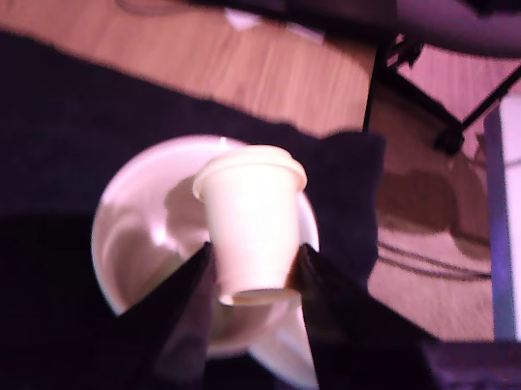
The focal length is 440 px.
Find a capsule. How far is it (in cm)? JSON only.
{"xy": [253, 223], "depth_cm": 11.7}
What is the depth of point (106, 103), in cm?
25.7
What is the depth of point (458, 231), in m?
1.215
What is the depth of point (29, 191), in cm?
22.1
